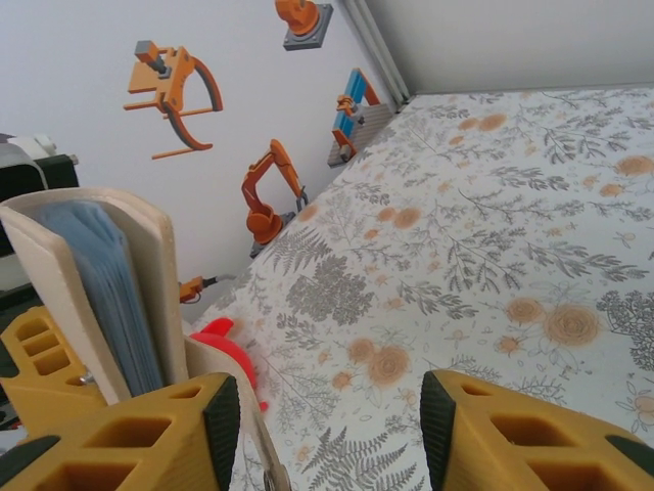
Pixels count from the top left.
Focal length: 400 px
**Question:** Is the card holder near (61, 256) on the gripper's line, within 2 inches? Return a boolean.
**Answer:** False

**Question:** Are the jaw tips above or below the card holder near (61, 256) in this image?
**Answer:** Below.

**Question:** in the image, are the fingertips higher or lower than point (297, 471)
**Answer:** Higher.

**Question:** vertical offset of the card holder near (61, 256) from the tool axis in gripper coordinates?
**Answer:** Up 1.1 inches.

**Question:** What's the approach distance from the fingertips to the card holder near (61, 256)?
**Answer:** 0.5 inches.

